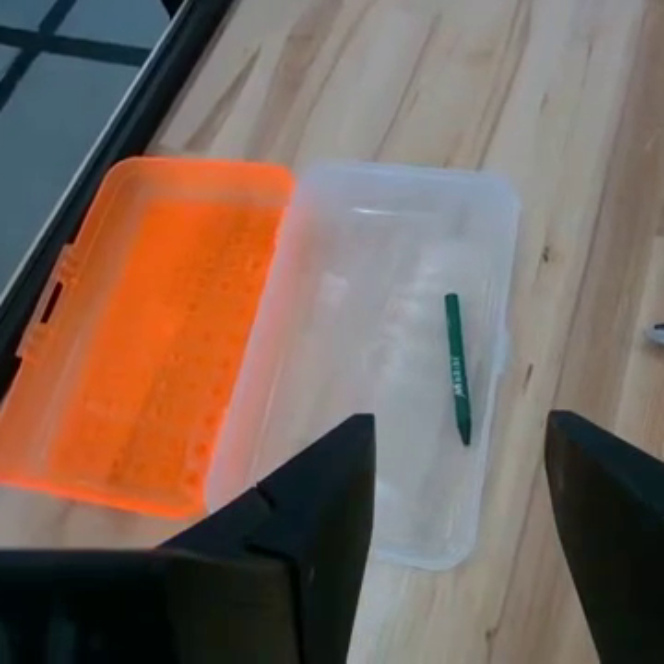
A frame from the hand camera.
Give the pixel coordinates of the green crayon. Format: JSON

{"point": [458, 366]}

